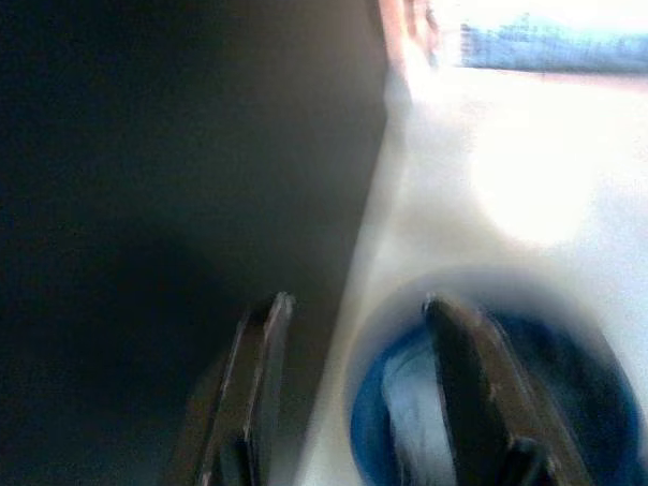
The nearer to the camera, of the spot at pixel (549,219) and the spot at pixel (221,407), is the spot at pixel (221,407).
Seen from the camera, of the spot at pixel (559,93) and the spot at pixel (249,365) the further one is the spot at pixel (559,93).
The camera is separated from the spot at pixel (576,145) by 93.4 cm.
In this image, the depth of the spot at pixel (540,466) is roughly 6.5 cm.
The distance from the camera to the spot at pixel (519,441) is 6.7 cm.
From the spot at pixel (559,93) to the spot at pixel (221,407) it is 116.3 cm.
